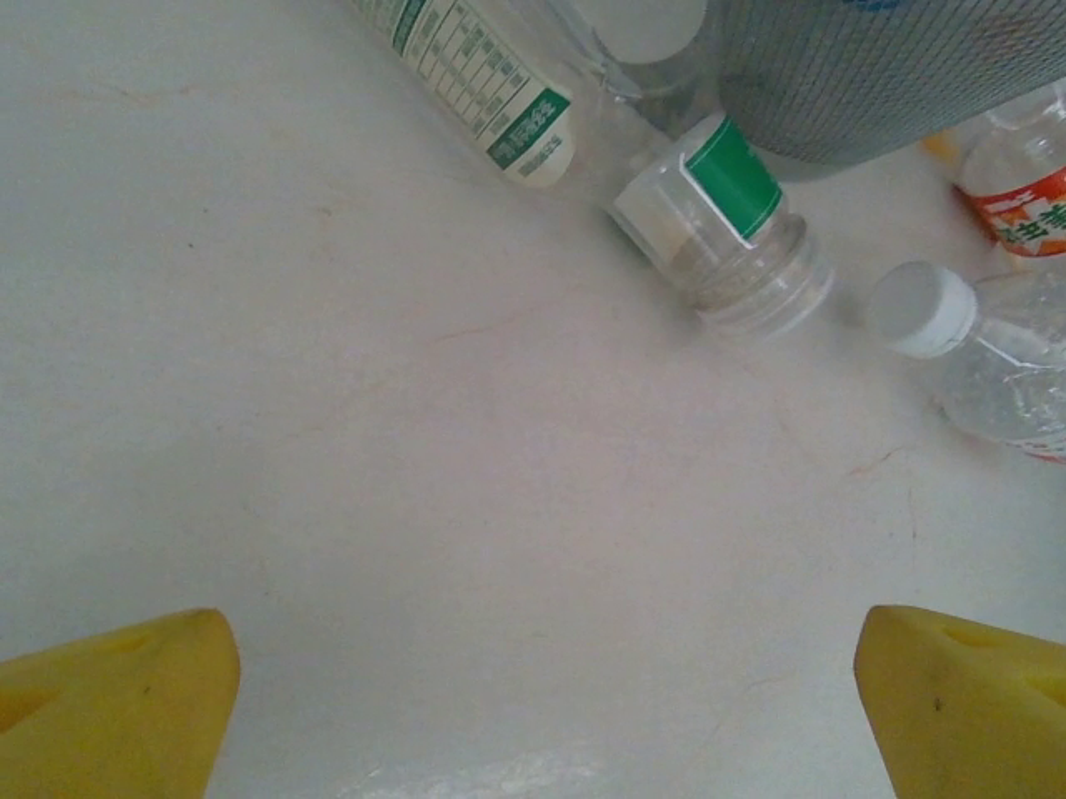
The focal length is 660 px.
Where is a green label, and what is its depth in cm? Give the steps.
Position in the image: (727, 170)
Edges: (706, 142), (767, 217)
Apparent size = √((767 - 706)² + (217 - 142)²) = 97 px
Real size ≈ 2.5 cm
Distance = focal length · real size / apparent size = 660 · 2.5 / 97 = 17.0 cm
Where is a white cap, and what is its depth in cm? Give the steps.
Position in the image: (923, 307)
Edges: (881, 282), (963, 340)
Apparent size = √((963 - 881)² + (340 - 282)²) = 100 px
Real size ≈ 3.3 cm
Distance = focal length · real size / apparent size = 660 · 3.3 / 100 = 21.8 cm
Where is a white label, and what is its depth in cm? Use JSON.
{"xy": [512, 112], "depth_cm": 15.7}
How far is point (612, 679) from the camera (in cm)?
19.3
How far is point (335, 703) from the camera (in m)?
0.158
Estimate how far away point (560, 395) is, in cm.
19.6
